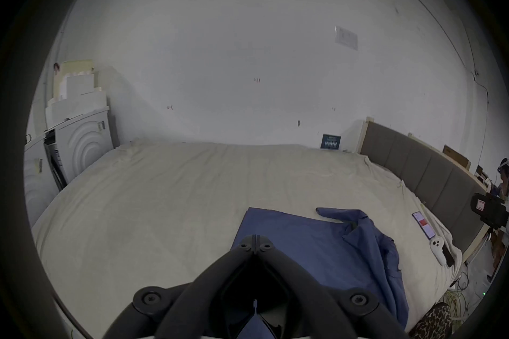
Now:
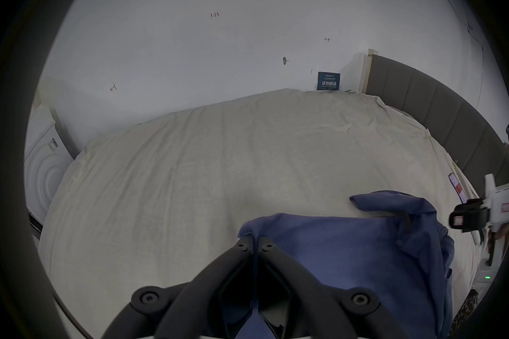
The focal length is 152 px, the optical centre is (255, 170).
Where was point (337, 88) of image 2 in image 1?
[336, 148]
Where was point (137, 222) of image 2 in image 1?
[189, 196]
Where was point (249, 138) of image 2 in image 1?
[264, 171]
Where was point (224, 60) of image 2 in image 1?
[257, 115]
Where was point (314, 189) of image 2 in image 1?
[295, 201]
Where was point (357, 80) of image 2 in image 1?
[354, 143]
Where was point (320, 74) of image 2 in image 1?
[324, 135]
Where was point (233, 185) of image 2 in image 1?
[252, 191]
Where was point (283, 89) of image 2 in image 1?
[294, 144]
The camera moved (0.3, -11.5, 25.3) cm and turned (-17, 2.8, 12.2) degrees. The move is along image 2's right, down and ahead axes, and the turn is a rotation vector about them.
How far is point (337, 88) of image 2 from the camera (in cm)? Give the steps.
Same point in image 1: (336, 148)
Lens distortion: too large to triangulate
Depth ≈ 82.1 cm
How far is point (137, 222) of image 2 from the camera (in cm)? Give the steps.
Same point in image 1: (189, 196)
Lens distortion: too large to triangulate
Depth ≈ 24.5 cm
